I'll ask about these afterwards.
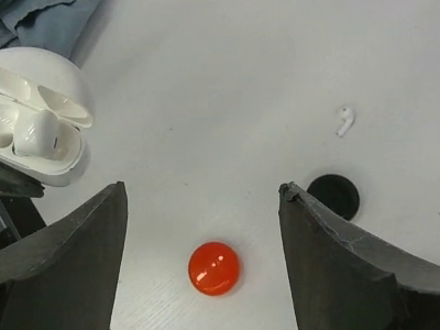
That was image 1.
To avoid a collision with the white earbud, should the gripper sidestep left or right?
Right
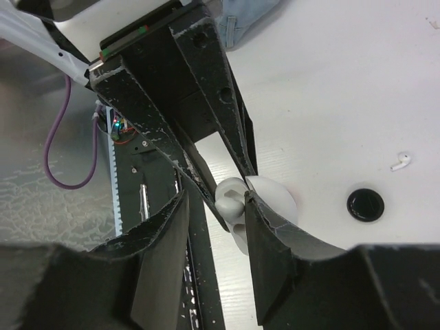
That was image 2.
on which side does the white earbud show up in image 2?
Right
